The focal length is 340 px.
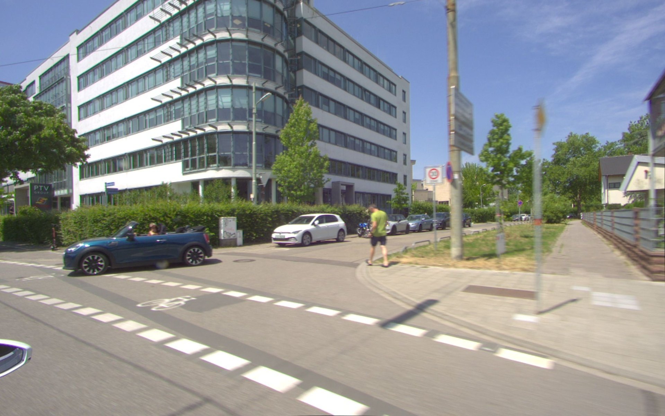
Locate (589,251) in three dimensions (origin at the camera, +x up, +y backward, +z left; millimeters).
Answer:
(-1267, -12079, -9113)

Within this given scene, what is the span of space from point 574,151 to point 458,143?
81.6 m

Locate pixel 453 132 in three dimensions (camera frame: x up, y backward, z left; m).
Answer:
(2.04, -8.89, -3.17)

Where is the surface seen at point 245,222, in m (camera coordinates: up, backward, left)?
(-0.38, -16.79, 4.31)

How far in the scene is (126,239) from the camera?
31.1 feet

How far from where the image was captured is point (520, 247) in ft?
43.4

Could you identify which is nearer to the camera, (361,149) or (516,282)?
(516,282)

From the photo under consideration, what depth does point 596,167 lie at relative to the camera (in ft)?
224

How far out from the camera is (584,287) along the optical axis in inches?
255

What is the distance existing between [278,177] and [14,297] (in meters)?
16.6

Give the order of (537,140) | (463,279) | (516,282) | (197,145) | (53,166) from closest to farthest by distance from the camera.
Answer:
(537,140) → (516,282) → (463,279) → (53,166) → (197,145)

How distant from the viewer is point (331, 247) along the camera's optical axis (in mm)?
14990

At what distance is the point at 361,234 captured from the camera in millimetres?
21577

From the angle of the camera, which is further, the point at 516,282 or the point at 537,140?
the point at 516,282

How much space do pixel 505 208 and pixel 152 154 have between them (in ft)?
90.4

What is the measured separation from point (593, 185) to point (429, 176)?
77.1 meters

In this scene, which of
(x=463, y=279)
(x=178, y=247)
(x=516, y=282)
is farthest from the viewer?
(x=178, y=247)

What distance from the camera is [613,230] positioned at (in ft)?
45.2

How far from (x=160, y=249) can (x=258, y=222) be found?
7.58 m

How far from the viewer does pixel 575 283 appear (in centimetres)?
679

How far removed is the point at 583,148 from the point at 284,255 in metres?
86.3

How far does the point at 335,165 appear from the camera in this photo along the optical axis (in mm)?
36558
